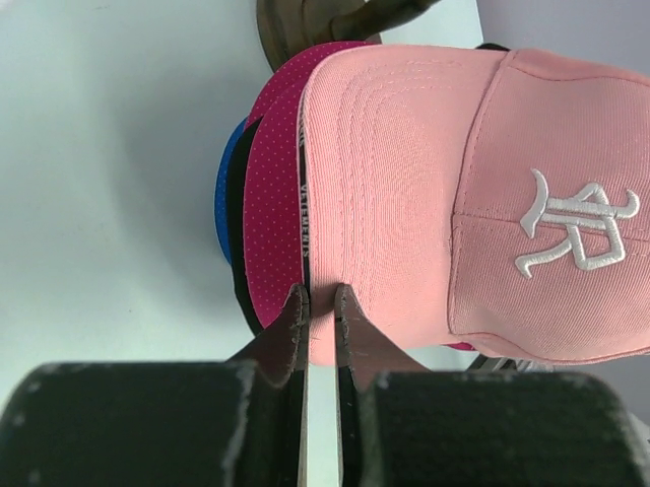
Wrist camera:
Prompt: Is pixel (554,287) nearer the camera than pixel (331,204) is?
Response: no

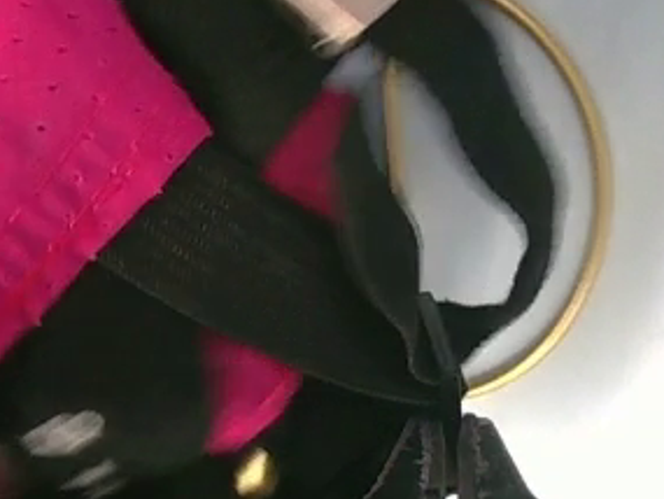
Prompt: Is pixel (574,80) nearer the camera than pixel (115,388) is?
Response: no

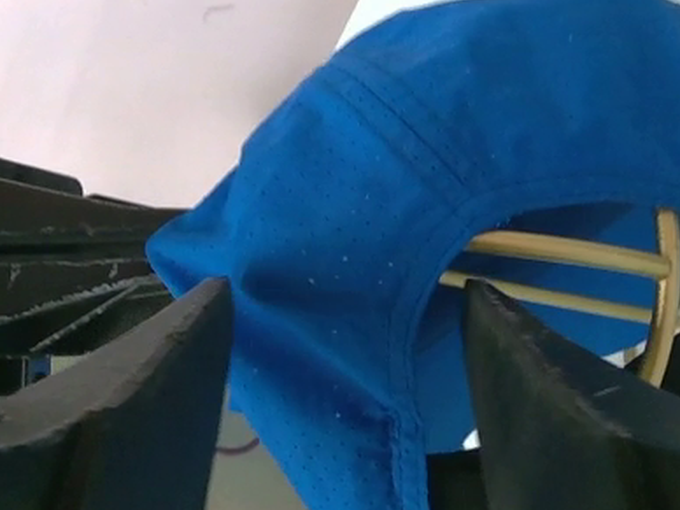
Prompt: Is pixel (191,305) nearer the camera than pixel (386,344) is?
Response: yes

